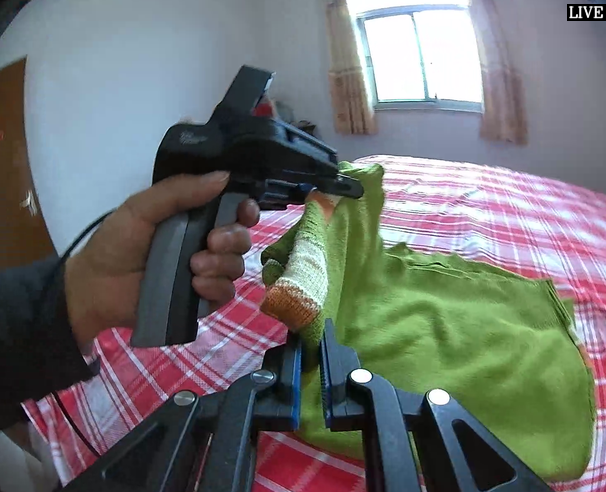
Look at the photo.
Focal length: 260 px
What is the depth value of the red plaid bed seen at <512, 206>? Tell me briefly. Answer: 46.9cm or so.
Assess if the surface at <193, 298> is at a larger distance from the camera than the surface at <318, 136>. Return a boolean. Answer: False
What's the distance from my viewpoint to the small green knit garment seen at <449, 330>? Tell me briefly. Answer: About 19.8cm from the camera.
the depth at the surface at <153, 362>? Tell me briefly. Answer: 22.7cm or so.
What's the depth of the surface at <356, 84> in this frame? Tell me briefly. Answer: Depth: 172.5cm.
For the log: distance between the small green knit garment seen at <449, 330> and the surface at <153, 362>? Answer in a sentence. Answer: That's roughly 31.2cm.
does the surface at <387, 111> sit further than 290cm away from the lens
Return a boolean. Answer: False
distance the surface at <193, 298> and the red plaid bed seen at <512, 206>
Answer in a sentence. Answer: My estimate is 68.7cm.
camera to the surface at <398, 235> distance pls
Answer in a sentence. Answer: The depth is 41.2cm.
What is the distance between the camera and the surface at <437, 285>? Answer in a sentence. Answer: Its depth is about 27.1cm.
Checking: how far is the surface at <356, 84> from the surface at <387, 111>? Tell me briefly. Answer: About 33.7cm apart.
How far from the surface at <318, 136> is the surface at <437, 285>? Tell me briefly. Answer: Roughly 223.8cm.
